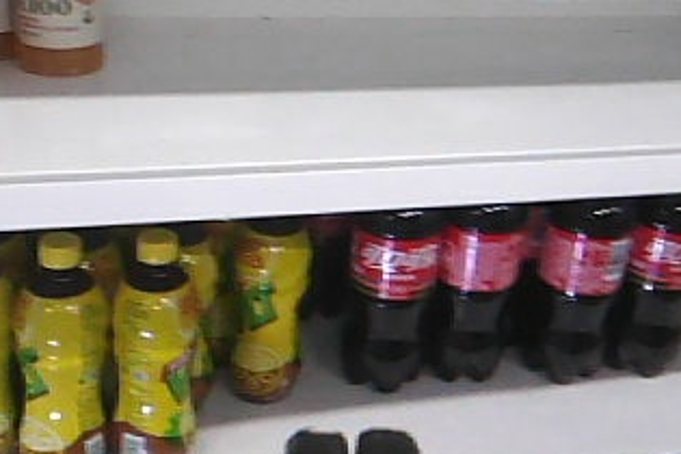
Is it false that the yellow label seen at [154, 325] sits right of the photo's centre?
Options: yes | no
yes

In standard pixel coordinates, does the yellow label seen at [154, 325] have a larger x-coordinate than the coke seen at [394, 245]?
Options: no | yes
no

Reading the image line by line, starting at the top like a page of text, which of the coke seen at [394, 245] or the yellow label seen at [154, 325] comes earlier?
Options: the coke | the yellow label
the coke

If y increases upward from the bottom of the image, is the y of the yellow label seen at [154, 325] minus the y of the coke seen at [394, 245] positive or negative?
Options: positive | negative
negative

